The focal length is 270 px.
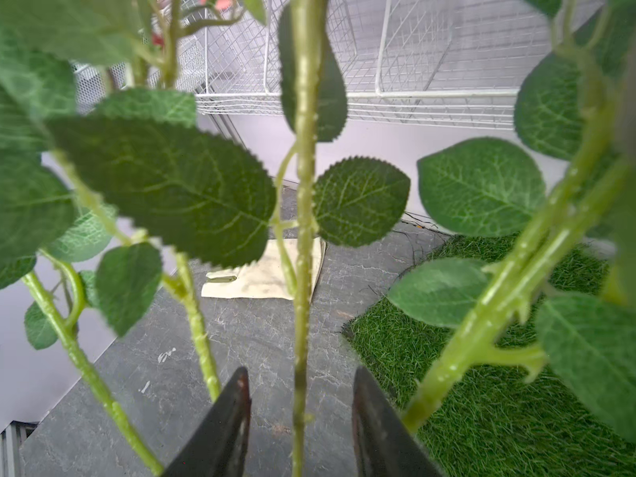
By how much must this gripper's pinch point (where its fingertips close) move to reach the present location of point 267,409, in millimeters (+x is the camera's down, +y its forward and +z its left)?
(177, 282, 66)

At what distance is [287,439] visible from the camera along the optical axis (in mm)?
350

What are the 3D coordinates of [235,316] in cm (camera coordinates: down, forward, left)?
(13.5, 48.9, 15.5)

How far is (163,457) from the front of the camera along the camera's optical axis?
0.384 m

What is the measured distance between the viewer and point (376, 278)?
0.446 metres

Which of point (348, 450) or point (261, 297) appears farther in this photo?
point (261, 297)

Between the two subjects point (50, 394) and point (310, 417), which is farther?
point (50, 394)

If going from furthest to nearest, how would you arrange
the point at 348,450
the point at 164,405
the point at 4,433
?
the point at 4,433, the point at 164,405, the point at 348,450

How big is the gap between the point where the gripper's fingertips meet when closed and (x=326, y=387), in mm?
312

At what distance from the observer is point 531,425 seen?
284 millimetres

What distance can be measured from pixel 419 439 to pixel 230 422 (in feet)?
1.048

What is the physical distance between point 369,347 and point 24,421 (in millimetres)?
725

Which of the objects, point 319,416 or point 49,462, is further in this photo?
point 49,462

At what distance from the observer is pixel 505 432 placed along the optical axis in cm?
28.9

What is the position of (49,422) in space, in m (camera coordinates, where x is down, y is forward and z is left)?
(0.333, 0.483, 0.523)

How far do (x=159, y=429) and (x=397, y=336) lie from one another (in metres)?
0.395

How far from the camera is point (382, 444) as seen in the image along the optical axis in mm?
66

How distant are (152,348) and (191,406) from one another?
16.2 centimetres

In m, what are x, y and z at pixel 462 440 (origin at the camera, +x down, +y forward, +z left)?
(0.198, 0.298, -0.150)

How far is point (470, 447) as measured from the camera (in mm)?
292

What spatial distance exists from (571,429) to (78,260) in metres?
0.409

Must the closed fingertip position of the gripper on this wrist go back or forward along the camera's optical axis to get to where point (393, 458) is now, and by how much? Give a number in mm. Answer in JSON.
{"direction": "back", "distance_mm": 34}

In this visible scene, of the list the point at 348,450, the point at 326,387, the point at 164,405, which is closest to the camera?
the point at 348,450

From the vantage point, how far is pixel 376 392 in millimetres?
83

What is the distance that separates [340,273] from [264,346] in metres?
0.171

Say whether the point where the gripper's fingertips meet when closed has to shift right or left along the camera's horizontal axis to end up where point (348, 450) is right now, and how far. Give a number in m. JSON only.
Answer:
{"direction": "right", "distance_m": 0.042}

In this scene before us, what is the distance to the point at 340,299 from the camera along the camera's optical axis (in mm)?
445
